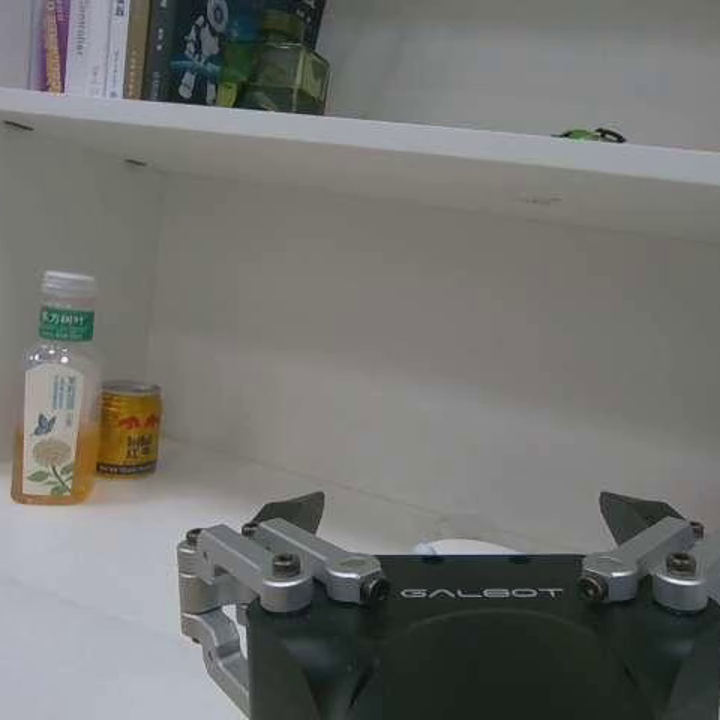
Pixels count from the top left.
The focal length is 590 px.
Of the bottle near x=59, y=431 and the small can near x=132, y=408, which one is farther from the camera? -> the small can
